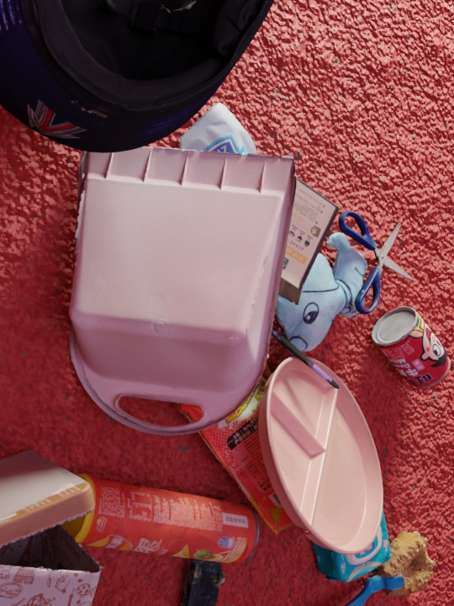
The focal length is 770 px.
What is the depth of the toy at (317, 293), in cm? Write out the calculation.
Edges: (361, 253), (289, 339)
True size across the view ≈ 13.6 cm
Size in the image = √((361 - 289)² + (339 - 253)²) = 112 px
Depth = focal length · true size / size in the image = 770 · 13.6 / 112 = 93.5 cm
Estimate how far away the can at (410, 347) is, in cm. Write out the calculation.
Edges: (385, 313), (439, 381)
True size across the view ≈ 11.3 cm
Size in the image = √((439 - 385)² + (381 - 313)²) = 87 px
Depth = focal length · true size / size in the image = 770 · 11.3 / 87 = 100.0 cm
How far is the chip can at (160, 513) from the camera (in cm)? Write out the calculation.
Edges: (66, 522), (249, 556)
True size across the view ≈ 19.8 cm
Size in the image = √((249 - 66)² + (556 - 522)²) = 186 px
Depth = focal length · true size / size in the image = 770 · 19.8 / 186 = 82.0 cm
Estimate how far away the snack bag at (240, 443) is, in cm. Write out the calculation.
Edges: (265, 373), (288, 527)
True size across the view ≈ 18.1 cm
Size in the image = √((288 - 265)² + (527 - 373)²) = 156 px
Depth = focal length · true size / size in the image = 770 · 18.1 / 156 = 89.3 cm
